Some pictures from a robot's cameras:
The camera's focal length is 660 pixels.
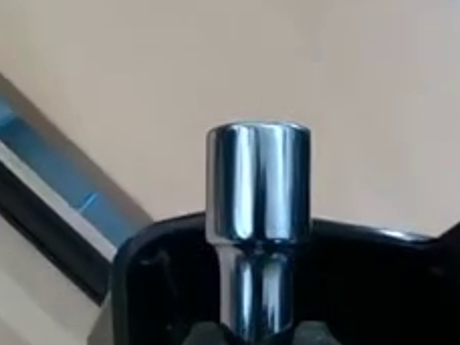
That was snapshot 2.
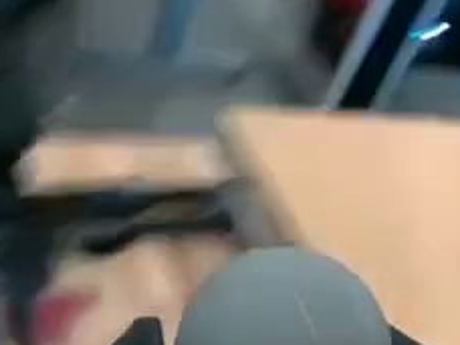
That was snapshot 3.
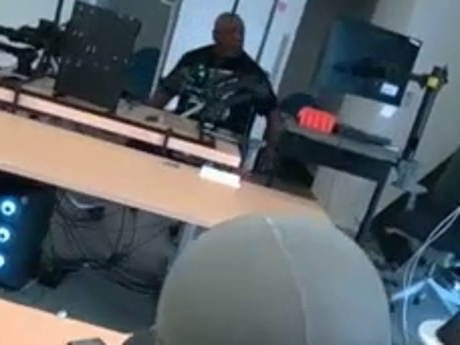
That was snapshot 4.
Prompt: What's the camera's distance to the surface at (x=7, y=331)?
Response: 106.2 cm

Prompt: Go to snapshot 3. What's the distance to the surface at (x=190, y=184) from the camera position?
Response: 87.4 cm

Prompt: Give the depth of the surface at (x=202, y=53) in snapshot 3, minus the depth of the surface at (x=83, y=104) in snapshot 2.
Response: 215.9 cm

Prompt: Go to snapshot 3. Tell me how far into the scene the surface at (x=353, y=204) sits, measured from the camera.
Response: 98.7 cm

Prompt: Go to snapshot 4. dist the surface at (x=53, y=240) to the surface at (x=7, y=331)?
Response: 202.4 cm

